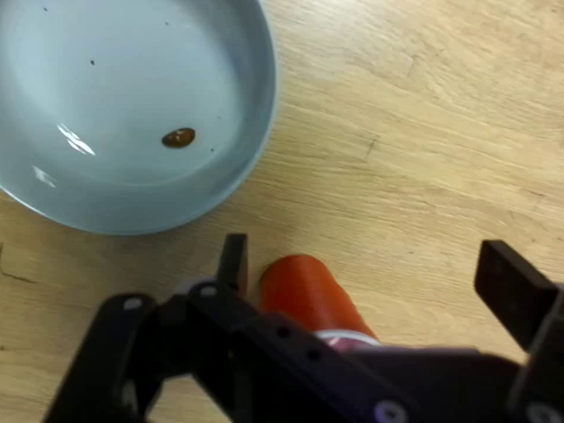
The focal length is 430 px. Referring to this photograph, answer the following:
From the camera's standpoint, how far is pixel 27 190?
0.806 ft

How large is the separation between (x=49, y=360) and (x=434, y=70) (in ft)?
1.252

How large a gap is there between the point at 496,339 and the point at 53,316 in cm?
39.3

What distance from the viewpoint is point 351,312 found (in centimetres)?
26.8

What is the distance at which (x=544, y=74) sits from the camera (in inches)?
12.60

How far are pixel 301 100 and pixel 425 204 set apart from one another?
132 millimetres

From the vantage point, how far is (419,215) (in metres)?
0.351

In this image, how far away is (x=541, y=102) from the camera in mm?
328

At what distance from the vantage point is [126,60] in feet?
0.902

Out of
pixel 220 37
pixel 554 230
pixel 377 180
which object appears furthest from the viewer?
pixel 554 230

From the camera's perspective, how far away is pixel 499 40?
12.06 inches

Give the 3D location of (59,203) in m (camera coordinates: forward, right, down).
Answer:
(0.255, -0.133, -0.005)

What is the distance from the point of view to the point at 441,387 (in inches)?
3.41

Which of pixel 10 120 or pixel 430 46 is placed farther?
pixel 430 46

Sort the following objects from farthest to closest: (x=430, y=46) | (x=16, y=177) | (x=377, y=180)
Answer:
(x=377, y=180)
(x=430, y=46)
(x=16, y=177)

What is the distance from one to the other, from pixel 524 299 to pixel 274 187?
8.46 inches

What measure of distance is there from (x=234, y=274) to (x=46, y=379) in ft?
1.076

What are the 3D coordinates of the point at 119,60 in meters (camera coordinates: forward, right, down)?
(0.275, -0.104, -0.097)

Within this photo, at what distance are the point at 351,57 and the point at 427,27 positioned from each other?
0.181 ft

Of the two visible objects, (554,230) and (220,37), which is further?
(554,230)

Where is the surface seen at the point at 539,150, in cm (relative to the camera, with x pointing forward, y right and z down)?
(34.3, 20.1, -4.8)

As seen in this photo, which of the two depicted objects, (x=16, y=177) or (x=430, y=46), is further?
(x=430, y=46)

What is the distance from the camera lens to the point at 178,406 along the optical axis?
1.286ft
